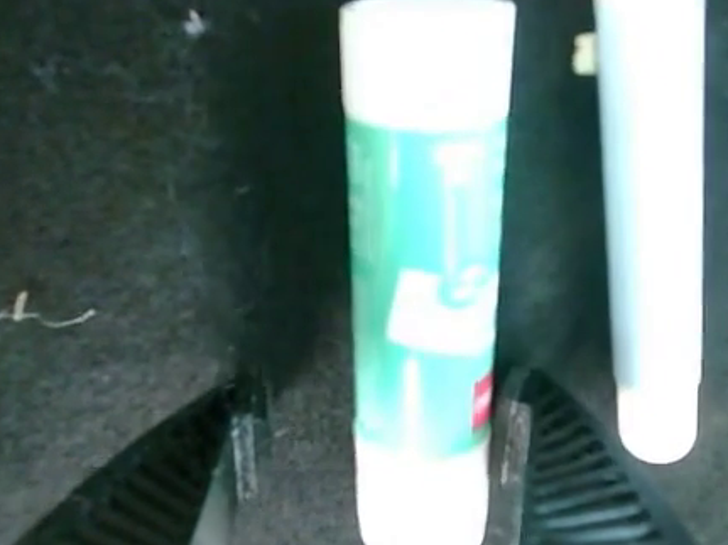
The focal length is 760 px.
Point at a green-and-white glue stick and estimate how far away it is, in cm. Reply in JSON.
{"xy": [426, 58], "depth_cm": 9.3}
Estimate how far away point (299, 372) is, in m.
0.128
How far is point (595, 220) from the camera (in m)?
0.119
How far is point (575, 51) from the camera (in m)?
0.108
